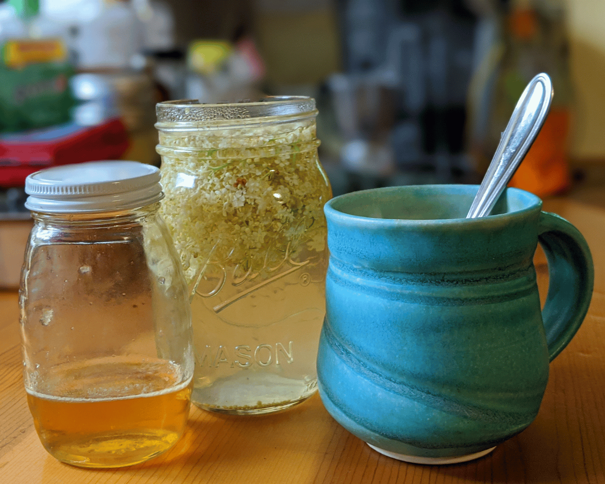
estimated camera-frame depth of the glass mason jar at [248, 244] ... 0.540 meters
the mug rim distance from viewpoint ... 0.460 meters
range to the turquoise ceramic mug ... 0.467 meters
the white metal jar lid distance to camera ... 0.480 meters
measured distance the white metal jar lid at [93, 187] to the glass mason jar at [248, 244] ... 0.098 meters
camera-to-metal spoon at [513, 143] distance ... 0.521 meters
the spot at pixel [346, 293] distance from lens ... 0.494 meters
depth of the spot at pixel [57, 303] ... 0.512 meters
